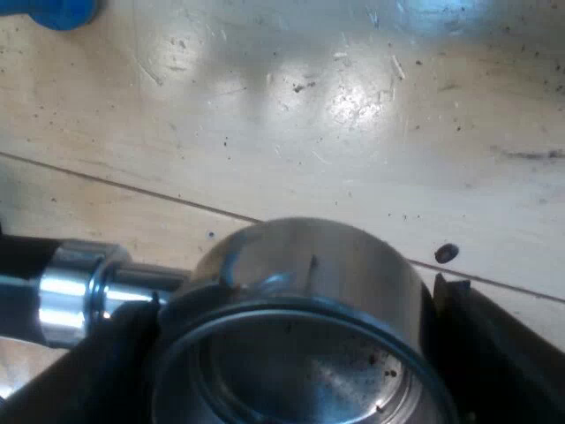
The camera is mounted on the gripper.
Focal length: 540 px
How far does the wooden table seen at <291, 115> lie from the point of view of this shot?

~0.28 metres.

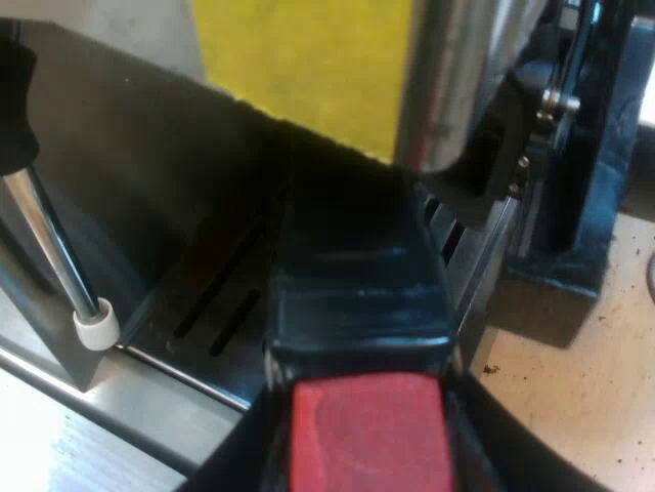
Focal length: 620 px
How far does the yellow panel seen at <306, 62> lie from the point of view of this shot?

~0.07 metres.

